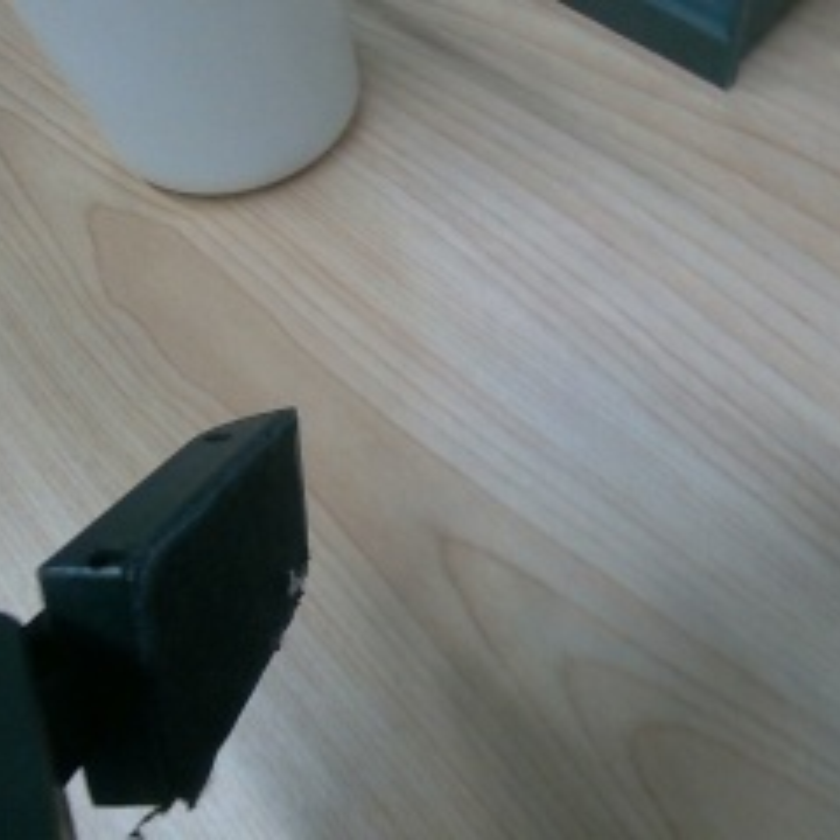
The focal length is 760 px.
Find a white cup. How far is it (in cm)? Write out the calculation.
Position in the image: (215, 78)
Edges: (82, 96), (355, 96)
Size in the image = 355 - 82 = 273 px
Actual size ≈ 6.0 cm
Distance = focal length * actual size / size in the image = 760 * 6.0 / 273 = 16.7 cm
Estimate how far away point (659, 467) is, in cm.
14.5
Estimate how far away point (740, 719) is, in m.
0.122
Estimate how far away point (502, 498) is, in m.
0.143
